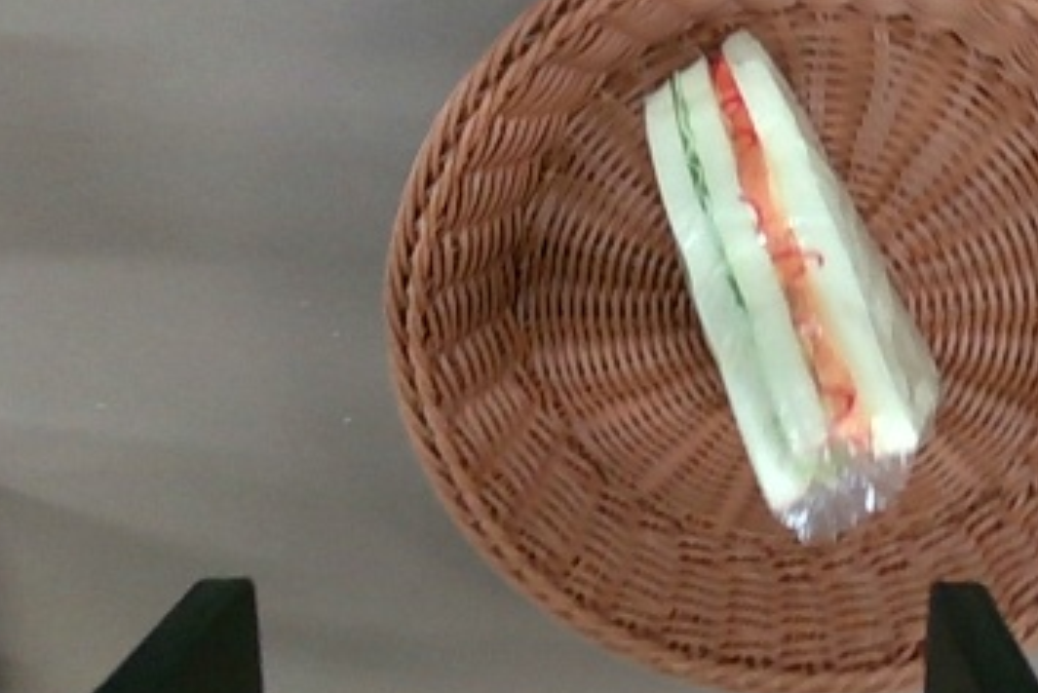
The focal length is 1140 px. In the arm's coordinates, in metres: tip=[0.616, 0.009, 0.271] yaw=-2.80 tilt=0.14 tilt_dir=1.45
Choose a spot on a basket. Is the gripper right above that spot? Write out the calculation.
Basket: at (1033, 159)
Where the gripper would land: (684, 210)
Gap right in the image ≈ 0.121 m
Gap up in the image ≈ 0.006 m
Image right, in the arm's axes = (cos(yaw), sin(yaw)) = (cos(-2.80), sin(-2.80)) = (-0.942, -0.335)
Image up, in the arm's axes = (-sin(yaw), cos(yaw)) = (0.335, -0.942)
Move = gap right × image right + gap up × image up = 0.121 × (-0.942, -0.335) + 0.006 × (0.335, -0.942) = (-0.112, -0.046) m
Target = tip + move = (0.616, 0.009) + (-0.112, -0.046) = (0.504, -0.037) m
Length of the move = √((-0.112)² + (-0.046)²) = 0.121 m
Lined up (within 0.02 m)? 0.121 ≥ 0.02, so no
